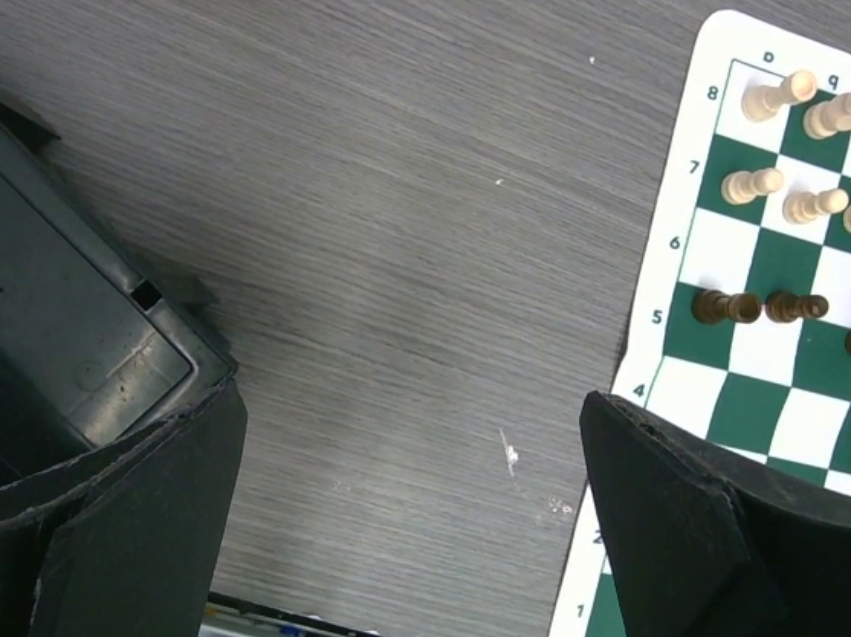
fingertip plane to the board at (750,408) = 79 mm
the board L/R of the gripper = Right
